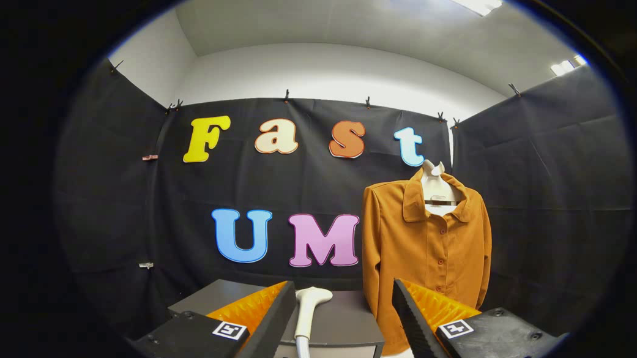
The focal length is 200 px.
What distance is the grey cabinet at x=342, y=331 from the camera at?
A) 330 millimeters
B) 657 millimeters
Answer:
A
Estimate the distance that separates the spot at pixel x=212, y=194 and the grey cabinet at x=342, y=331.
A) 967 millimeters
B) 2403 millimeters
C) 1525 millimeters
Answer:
A
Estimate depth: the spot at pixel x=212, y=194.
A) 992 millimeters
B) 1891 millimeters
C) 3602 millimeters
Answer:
A
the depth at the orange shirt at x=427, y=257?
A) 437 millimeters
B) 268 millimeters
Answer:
A
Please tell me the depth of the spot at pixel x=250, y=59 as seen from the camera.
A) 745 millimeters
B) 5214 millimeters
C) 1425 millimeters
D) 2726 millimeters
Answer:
C
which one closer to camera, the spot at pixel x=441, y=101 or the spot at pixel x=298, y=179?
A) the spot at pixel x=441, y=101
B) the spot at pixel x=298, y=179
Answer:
B
